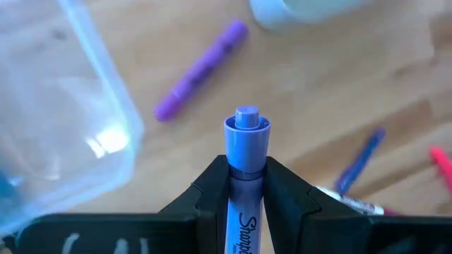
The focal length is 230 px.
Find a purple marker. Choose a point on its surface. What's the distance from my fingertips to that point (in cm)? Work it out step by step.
Where the fingertips would meet: pixel (248, 169), depth ≈ 11.0 cm
Purple marker: pixel (231, 39), depth ≈ 21.8 cm
Forward = object depth - fingertip depth = 21.8 - 11.0 = 10.8 cm
Right of the fingertips ≈ -0.7 cm
Down from the fingertips ≈ -10.5 cm
Total distance = sqrt(forward^2 + right^2 + down^2) = sqrt(10.8^2 + (-0.7)^2 + (-10.5)^2) = 15.1 cm
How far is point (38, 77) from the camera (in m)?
0.210
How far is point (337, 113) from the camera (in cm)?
25.1
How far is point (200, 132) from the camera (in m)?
0.238
